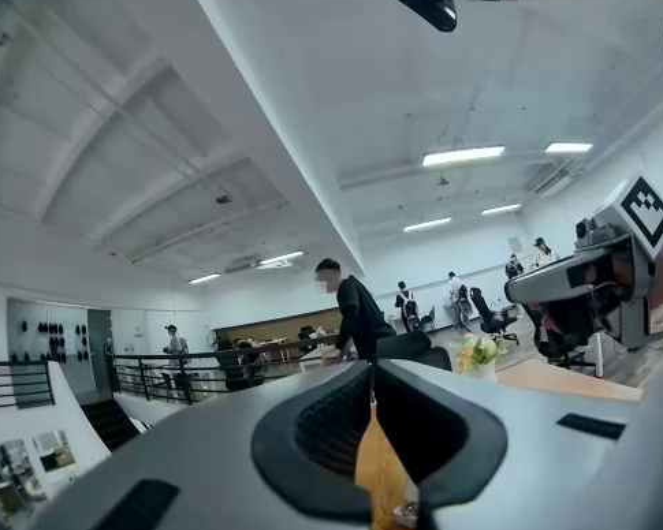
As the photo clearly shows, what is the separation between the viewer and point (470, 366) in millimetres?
515

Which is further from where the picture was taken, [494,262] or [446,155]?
[494,262]

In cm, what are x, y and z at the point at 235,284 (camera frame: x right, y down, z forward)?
(-274.3, 56.5, 575.7)

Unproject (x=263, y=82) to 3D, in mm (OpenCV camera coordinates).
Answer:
(-364, -875, 796)

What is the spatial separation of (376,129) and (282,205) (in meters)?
2.00

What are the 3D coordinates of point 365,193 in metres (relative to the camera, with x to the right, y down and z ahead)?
(0.652, -1.427, 3.890)

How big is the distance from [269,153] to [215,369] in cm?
305.4

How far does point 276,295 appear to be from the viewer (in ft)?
17.96

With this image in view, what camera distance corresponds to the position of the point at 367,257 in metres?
5.37

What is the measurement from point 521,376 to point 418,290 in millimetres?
4461

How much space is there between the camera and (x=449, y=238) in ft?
16.12

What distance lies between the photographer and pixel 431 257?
4960mm

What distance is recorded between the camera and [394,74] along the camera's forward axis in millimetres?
1709

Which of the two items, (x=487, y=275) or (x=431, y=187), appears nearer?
(x=431, y=187)

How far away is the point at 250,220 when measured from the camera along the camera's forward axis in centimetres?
394.4

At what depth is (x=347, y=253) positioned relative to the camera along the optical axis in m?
3.21

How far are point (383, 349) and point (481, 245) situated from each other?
5.21 meters

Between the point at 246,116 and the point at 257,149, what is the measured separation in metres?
0.21

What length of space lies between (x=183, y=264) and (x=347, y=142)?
5119mm

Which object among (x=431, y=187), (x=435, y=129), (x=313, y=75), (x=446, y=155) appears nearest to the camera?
(x=313, y=75)

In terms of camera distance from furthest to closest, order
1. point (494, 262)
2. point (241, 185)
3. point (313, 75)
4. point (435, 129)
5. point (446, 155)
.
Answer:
point (494, 262)
point (241, 185)
point (435, 129)
point (446, 155)
point (313, 75)

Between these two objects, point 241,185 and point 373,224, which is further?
point 373,224

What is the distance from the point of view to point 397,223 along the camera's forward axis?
481.5 cm
